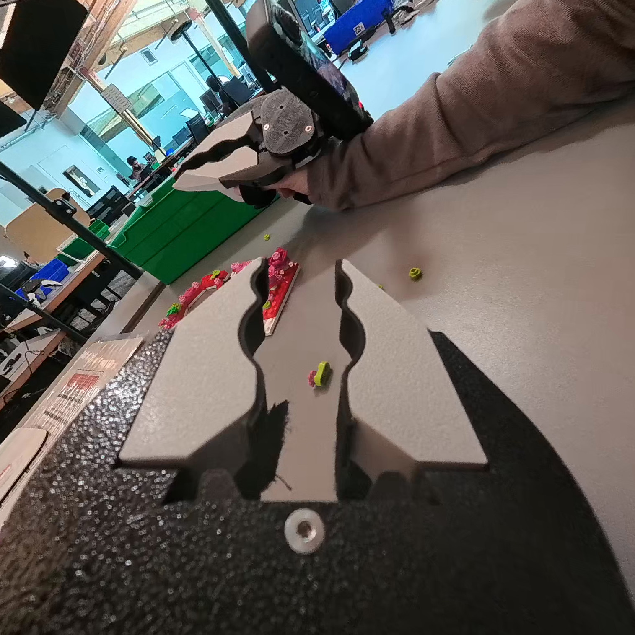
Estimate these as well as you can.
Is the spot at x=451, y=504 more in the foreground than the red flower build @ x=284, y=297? yes
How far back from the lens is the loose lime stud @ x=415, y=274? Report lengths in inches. approx. 8.7 in
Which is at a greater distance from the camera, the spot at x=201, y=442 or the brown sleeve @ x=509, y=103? the brown sleeve @ x=509, y=103
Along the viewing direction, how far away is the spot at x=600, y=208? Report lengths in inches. approx. 7.1 in
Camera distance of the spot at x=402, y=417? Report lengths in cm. approx. 7.3 cm
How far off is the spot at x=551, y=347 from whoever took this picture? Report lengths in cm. approx. 15.0 cm
